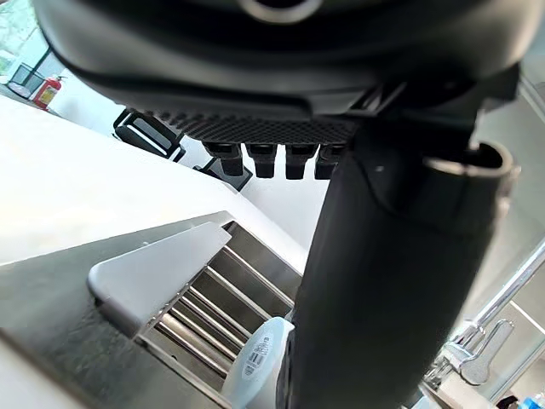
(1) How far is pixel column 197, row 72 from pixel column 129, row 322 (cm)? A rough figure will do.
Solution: 9 cm
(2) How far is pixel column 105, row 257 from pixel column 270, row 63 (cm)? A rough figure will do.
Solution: 11 cm
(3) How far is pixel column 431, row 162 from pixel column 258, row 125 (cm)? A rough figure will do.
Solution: 5 cm
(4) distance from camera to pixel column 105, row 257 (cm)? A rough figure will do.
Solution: 11 cm
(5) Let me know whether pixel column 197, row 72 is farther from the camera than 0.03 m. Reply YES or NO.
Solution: YES
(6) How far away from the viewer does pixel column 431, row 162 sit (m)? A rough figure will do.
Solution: 0.04 m
